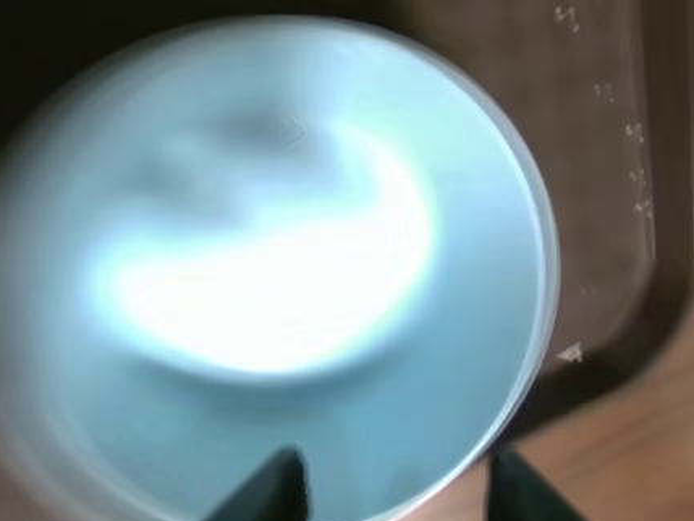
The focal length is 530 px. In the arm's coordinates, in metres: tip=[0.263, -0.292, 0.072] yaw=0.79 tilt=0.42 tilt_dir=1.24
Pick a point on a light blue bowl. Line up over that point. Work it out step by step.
Light blue bowl: pixel (264, 269)
Going straight down, the gripper lands at: (297, 339)
Error right in the image ≈ -0.009 m
Error up in the image ≈ 0.022 m
Image right, in the arm's axes = (cos(yaw), sin(yaw)) = (cos(0.79), sin(0.79)) = (0.704, 0.710)
Image up, in the arm's axes = (-sin(yaw), cos(yaw)) = (-0.710, 0.704)
Move = error right * image right + error up * image up = -0.009 * (0.704, 0.710) + 0.022 * (-0.710, 0.704) = (-0.022, 0.009) m
Target = tip + move = (0.263, -0.292) + (-0.022, 0.009) = (0.241, -0.283) m
Length of the move = sqrt((-0.022)^2 + 0.009^2) = 0.024 m
Already lined up (within 0.02 m)? 0.024 >= 0.02, so no
